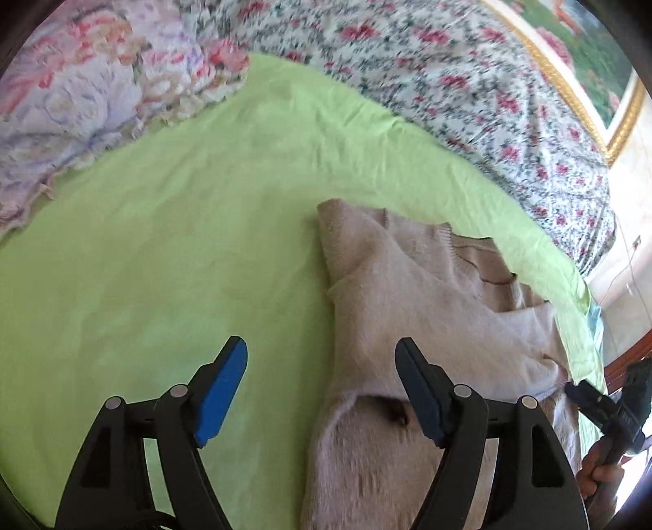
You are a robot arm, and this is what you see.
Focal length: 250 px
How far apart are the green sheet at x=163, y=253 and the point at x=141, y=160 in real space, point to point? Answer: About 5.2 inches, straight-line.
Kindly provide the distance between the point at x=280, y=262 and the point at x=444, y=202. Answer: Roughly 11.9 inches.
Give me the depth of the green sheet at x=163, y=253. Answer: It's 6.2 inches away.
